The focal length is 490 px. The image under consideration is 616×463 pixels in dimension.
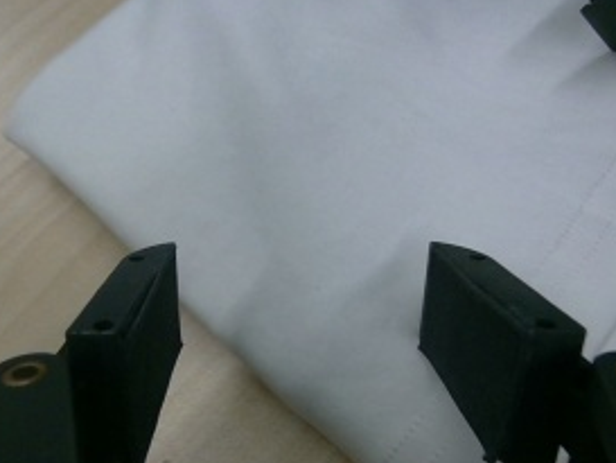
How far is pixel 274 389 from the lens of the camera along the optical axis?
0.127m

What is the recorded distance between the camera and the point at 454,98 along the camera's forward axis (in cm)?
15.2

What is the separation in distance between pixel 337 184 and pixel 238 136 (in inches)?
1.40

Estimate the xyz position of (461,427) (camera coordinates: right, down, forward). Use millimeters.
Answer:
(29, 38, 95)

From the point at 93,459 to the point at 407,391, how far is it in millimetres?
59

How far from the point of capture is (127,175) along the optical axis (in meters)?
0.145

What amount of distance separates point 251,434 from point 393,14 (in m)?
0.138

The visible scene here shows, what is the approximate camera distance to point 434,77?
0.157 m

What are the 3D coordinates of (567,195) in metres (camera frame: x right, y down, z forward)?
(0.064, -0.009, 0.128)

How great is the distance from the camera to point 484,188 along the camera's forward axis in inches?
5.21

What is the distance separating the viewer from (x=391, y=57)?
0.159 m

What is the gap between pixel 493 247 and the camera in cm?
12.0

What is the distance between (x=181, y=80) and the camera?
0.154m

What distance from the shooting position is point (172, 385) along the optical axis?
0.444ft

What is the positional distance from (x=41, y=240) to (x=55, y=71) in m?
0.058

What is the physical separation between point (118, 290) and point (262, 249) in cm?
4.6

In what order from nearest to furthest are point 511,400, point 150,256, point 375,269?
point 511,400 < point 150,256 < point 375,269

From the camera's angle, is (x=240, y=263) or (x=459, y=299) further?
(x=240, y=263)

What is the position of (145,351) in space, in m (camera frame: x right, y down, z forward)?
(-0.026, 0.019, 0.075)

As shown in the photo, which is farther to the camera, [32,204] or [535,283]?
[32,204]

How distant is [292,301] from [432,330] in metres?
0.032

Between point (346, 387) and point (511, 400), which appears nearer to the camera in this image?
point (511, 400)

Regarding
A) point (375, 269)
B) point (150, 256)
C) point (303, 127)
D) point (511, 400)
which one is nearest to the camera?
point (511, 400)
